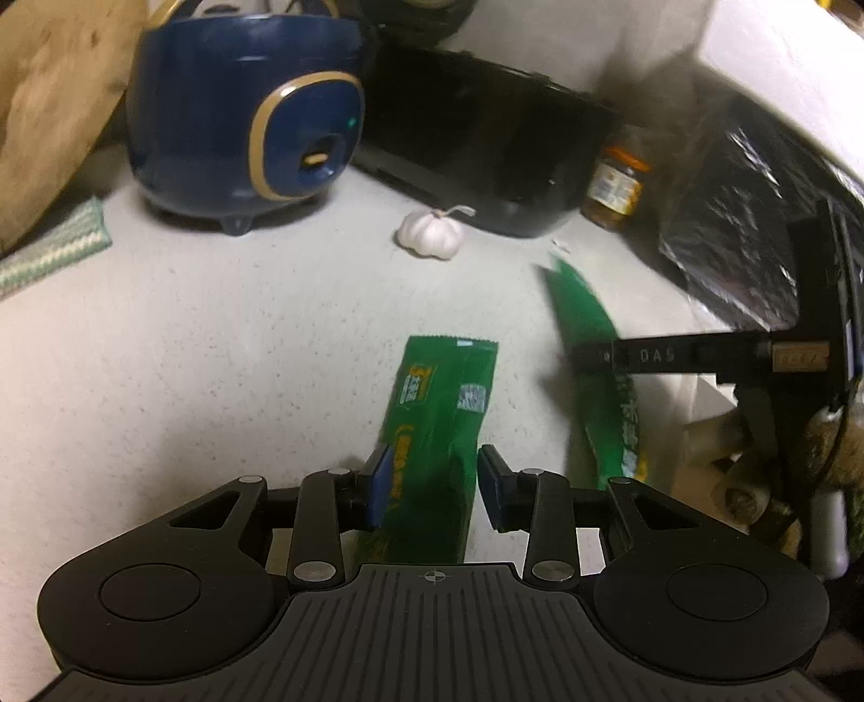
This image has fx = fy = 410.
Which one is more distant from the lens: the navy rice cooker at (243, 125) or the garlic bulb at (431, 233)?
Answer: I'd go with the garlic bulb.
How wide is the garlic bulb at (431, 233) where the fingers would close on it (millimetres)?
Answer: It measures about 53 millimetres.
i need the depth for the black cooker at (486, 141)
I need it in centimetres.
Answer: The depth is 34.3 centimetres.
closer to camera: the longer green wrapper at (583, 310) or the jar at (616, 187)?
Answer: The longer green wrapper is nearer the lens.
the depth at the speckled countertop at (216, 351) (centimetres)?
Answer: 21.3 centimetres or so.
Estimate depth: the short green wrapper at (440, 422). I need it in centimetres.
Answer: Estimated at 17.4 centimetres.
